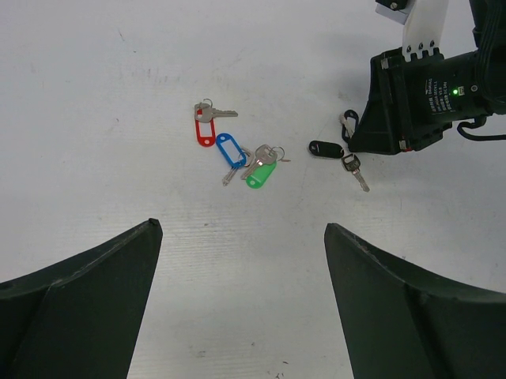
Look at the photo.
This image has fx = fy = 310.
Query: Scanning the image column by column from right to left, which do you reach first, the red-tagged key at (206,134) or the black-tagged key at (320,149)?
A. the black-tagged key
B. the red-tagged key
Result: A
Query: Would it be wrong to deny that the black-tagged key at (320,149) is to the left of the red-tagged key at (206,134), from the camera's perspective?
A. yes
B. no
Result: B
